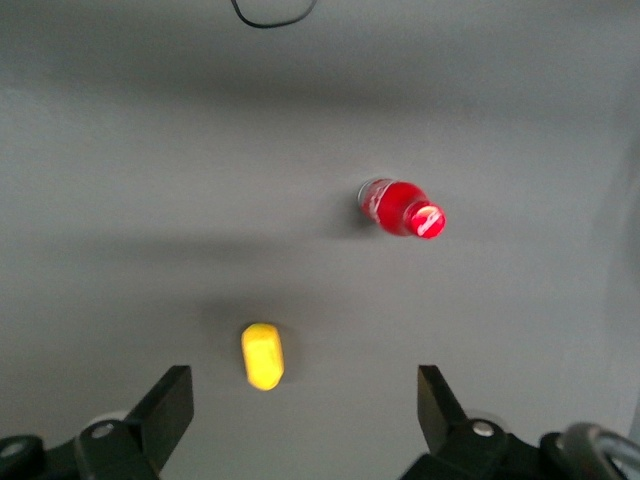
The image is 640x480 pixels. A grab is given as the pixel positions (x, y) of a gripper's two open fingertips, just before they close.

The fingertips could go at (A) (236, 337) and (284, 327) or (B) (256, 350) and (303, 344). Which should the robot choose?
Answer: A

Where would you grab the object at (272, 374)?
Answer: [[238, 355], [290, 346]]

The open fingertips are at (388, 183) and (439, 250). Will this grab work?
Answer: Yes

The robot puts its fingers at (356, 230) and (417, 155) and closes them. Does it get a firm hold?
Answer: No

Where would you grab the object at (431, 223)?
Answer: [[396, 243], [421, 184]]

